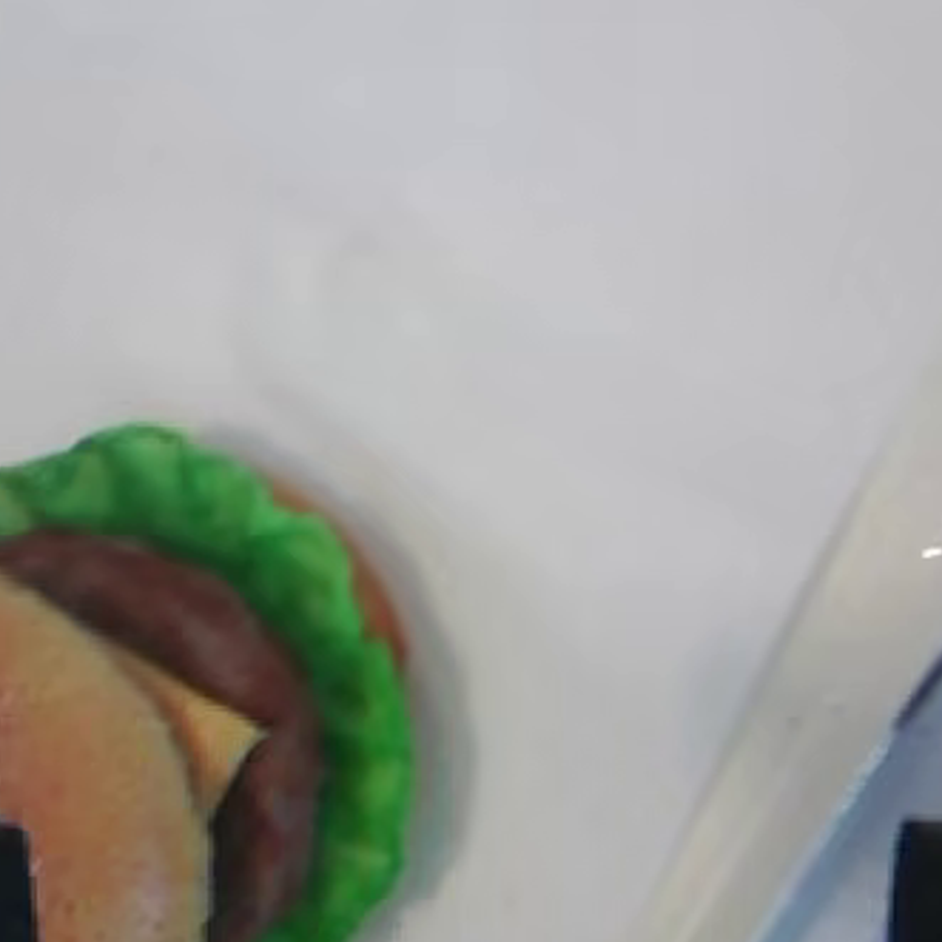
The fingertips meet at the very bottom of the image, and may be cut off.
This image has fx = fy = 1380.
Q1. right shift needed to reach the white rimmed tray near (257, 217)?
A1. No

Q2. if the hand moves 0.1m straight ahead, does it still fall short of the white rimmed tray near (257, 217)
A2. Yes

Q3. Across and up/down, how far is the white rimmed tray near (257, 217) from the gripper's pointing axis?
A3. Left: 0.039m and up: 0.043m

